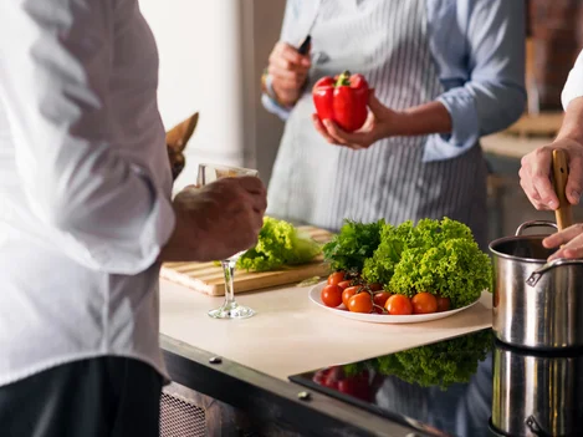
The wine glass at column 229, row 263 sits 2.48m from the camera.
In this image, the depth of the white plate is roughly 2.44m.
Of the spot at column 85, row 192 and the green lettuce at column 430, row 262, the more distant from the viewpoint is the green lettuce at column 430, row 262.
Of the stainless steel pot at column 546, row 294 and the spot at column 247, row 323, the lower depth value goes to the stainless steel pot at column 546, row 294.
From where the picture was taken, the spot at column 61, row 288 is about 2.01m away.
